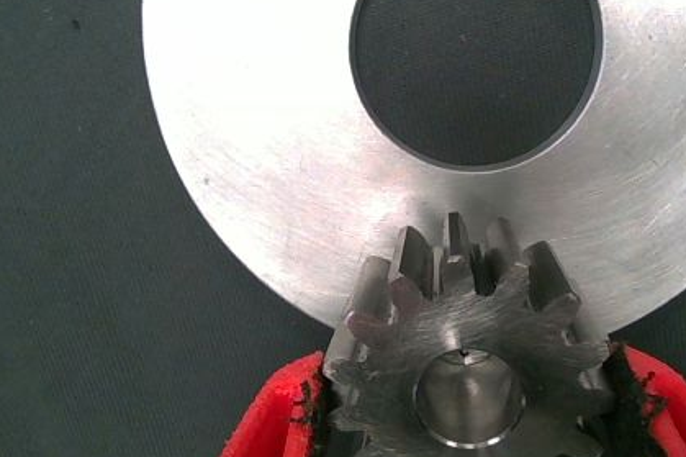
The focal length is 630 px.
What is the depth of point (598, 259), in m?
0.134
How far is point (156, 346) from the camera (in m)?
0.148
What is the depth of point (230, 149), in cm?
13.0
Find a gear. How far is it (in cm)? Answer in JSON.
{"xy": [444, 410], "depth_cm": 9.3}
